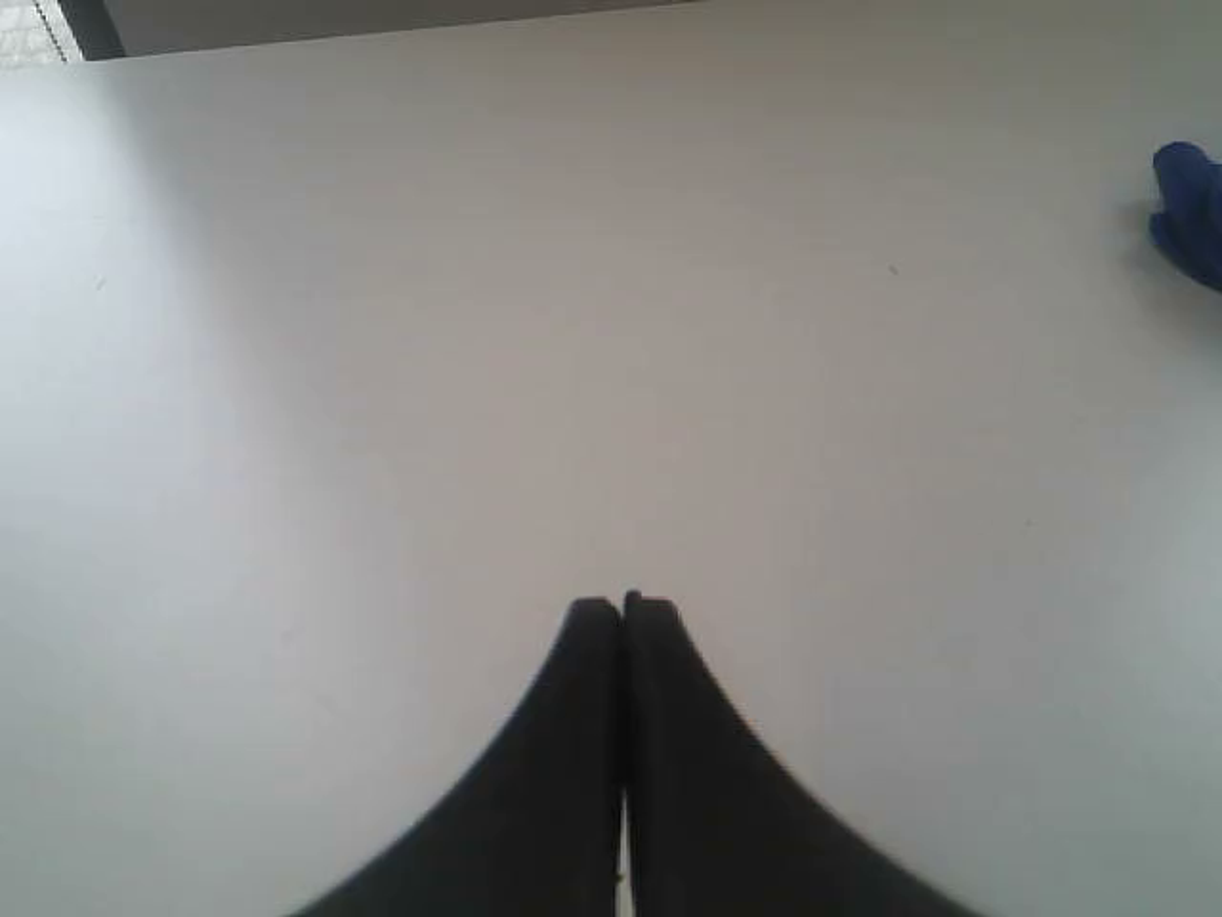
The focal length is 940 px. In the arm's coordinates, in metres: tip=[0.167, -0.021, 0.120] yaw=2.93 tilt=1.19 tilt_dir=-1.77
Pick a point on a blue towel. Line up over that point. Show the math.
Blue towel: pixel (1194, 213)
Spot straight below the gripper: below the picture
Gap right in the picture: about 0.231 m
Gap up in the picture: about 0.269 m
Picture right, in the arm's axes = (cos(yaw), sin(yaw)) = (cos(2.93), sin(2.93)) = (-0.978, 0.210)
Picture up, in the arm's axes = (-sin(yaw), cos(yaw)) = (-0.210, -0.978)
Move = gap right * picture right + gap up * picture up = 0.231 * (-0.978, 0.210) + 0.269 * (-0.210, -0.978) = (-0.282, -0.215) m
Target = tip + move = (0.167, -0.021) + (-0.282, -0.215) = (-0.115, -0.236) m
Length of the move = sqrt((-0.282)^2 + (-0.215)^2) = 0.355 m
Lined up already (within 0.02 m)? 0.355 >= 0.02, so no
